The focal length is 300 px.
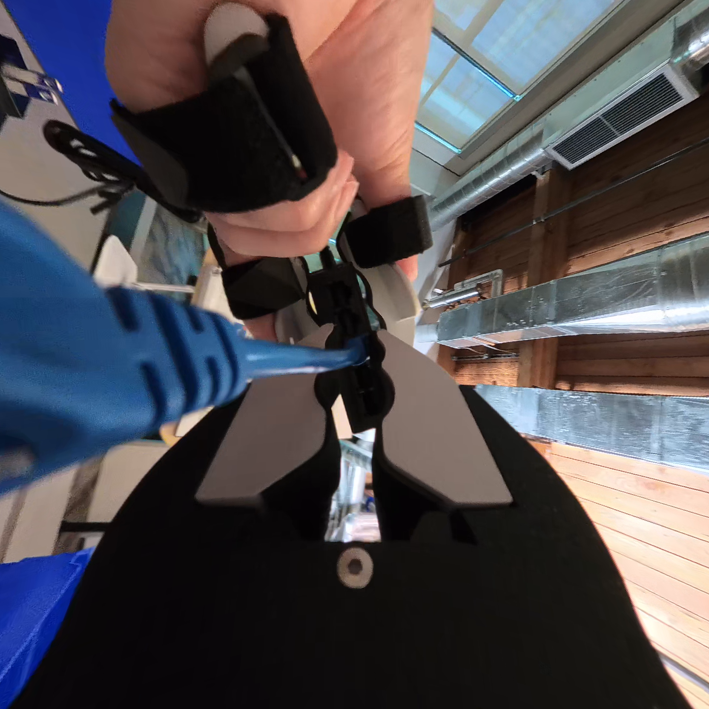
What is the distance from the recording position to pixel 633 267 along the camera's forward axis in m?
1.59

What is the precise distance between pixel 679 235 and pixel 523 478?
119.44 inches

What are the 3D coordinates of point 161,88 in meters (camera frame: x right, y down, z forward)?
(-0.041, -0.056, 0.065)

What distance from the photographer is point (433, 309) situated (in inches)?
141.97

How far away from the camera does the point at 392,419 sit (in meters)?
0.08

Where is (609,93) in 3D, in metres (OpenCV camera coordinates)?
(1.524, -1.555, 1.809)

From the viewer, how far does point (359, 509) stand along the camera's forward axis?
3.68m

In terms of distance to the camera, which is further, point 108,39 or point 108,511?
point 108,511

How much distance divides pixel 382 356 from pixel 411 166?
3.94 meters

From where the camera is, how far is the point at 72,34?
20.6cm

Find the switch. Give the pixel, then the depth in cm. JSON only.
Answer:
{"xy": [339, 304], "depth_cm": 15.1}

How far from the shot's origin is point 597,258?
97.38 inches

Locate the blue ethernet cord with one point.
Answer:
[293,357]

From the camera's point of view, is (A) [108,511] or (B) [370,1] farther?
(A) [108,511]

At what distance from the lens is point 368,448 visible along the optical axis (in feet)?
11.40

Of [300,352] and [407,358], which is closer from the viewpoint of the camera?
[300,352]

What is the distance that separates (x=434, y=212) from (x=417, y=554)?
3.83m

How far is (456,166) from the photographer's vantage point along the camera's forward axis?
354.7cm

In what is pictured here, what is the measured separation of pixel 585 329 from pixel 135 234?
226.5cm
